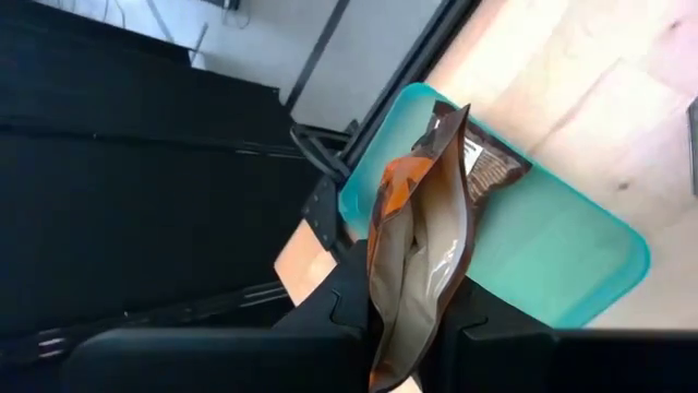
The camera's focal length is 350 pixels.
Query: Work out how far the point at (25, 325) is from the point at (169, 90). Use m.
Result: 0.89m.
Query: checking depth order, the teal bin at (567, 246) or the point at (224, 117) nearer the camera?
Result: The teal bin at (567, 246).
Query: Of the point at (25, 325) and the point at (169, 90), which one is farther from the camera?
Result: The point at (169, 90).
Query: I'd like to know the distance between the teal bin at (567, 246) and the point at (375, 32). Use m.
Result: 1.37m.
